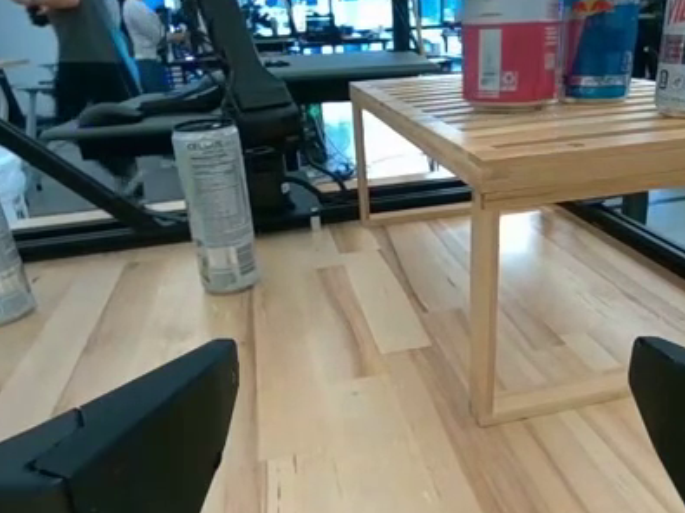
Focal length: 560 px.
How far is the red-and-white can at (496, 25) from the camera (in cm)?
37.1
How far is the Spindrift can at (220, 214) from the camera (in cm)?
51.1
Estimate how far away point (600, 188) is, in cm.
29.9
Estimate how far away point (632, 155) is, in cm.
29.5
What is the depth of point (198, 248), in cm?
52.4
